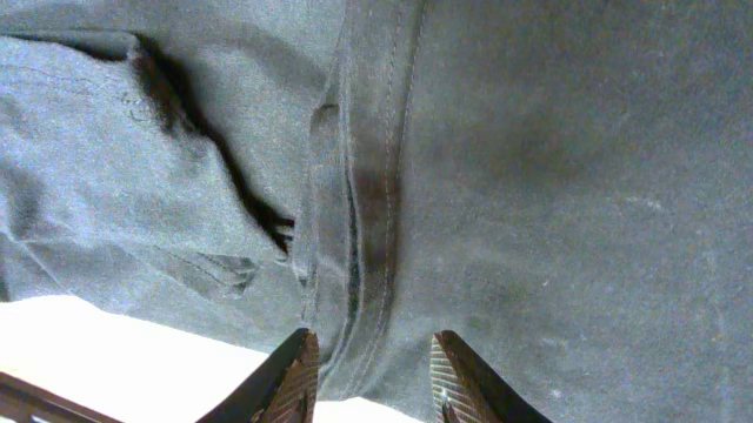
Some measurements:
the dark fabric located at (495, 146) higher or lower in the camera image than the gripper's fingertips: higher
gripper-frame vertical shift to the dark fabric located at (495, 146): up: 4.0 centimeters
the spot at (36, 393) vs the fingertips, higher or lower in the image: lower
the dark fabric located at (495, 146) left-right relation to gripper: right
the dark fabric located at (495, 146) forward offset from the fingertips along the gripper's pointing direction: 4.3 centimeters
